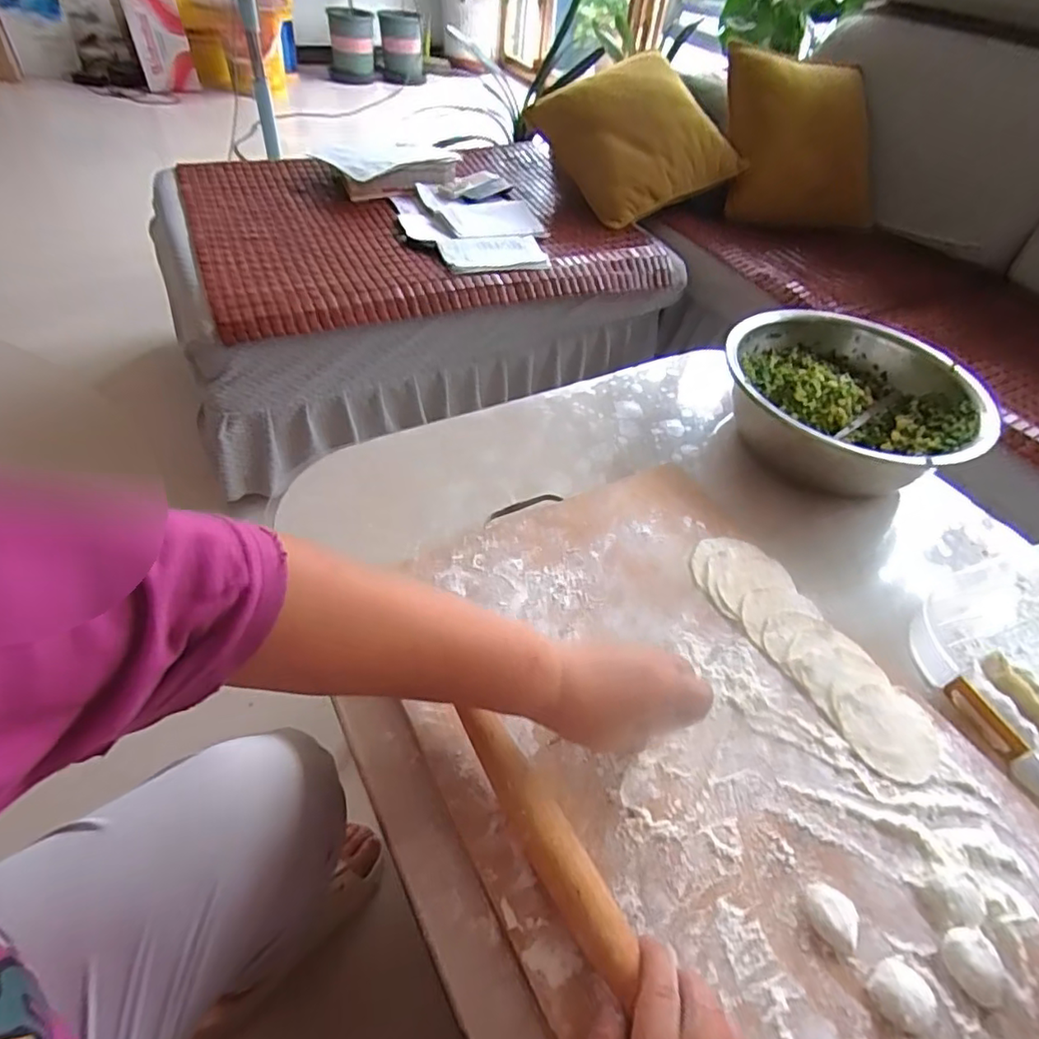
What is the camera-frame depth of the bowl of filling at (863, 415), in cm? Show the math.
Edges: (724, 352), (1002, 432)
Actual span across the view ≈ 33.0 cm
Span in the image = √((1002 - 724)² + (432 - 352)²) = 289 px
Focal length ≈ 590 px
Distance from the camera = focal length · actual span / span in the image = 590 · 33.0 / 289 = 67.4 cm
